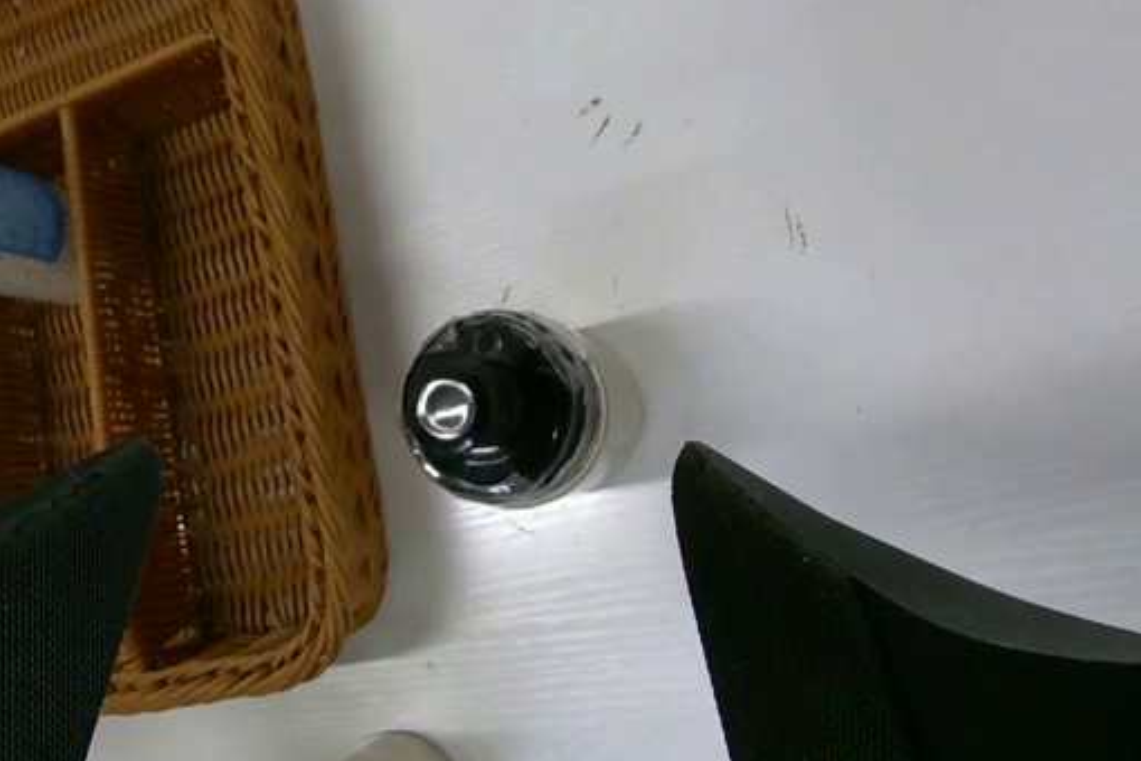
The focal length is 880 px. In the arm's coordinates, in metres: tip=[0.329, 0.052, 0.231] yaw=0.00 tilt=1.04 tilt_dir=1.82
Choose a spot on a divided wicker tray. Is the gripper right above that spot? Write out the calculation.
Divided wicker tray: at (81, 25)
Going straight down, the gripper lands at: (593, 454)
Error right in the image ≈ -0.292 m
Error up in the image ≈ 0.224 m
Image right, in the arm's axes = (cos(yaw), sin(yaw)) = (cos(0.00), sin(0.00)) = (1.000, 0.000)
Image up, in the arm's axes = (-sin(yaw), cos(yaw)) = (0.000, 1.000)
Move = error right * image right + error up * image up = -0.292 * (1.000, 0.000) + 0.224 * (0.000, 1.000) = (-0.292, 0.224) m
Goal = tip + move = (0.329, 0.052) + (-0.292, 0.224) = (0.037, 0.276) m
Length of the move = sqrt((-0.292)^2 + 0.224^2) = 0.368 m
Lined up (within 0.02 m)? 0.368 >= 0.02, so no
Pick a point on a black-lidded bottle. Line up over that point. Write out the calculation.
Black-lidded bottle: at (520, 406)
Going straight down, the gripper lands at: (593, 454)
Error right in the image ≈ -0.014 m
Error up in the image ≈ 0.014 m
Image right, in the arm's axes = (cos(yaw), sin(yaw)) = (cos(0.00), sin(0.00)) = (1.000, 0.000)
Image up, in the arm's axes = (-sin(yaw), cos(yaw)) = (0.000, 1.000)
Move = error right * image right + error up * image up = -0.014 * (1.000, 0.000) + 0.014 * (0.000, 1.000) = (-0.014, 0.014) m
Goal = tip + move = (0.329, 0.052) + (-0.014, 0.014) = (0.315, 0.066) m
Length of the move = sqrt((-0.014)^2 + 0.014^2) = 0.01980 m
Lined up before the move (within 0.02 m)? 0.01980 < 0.02, so yes
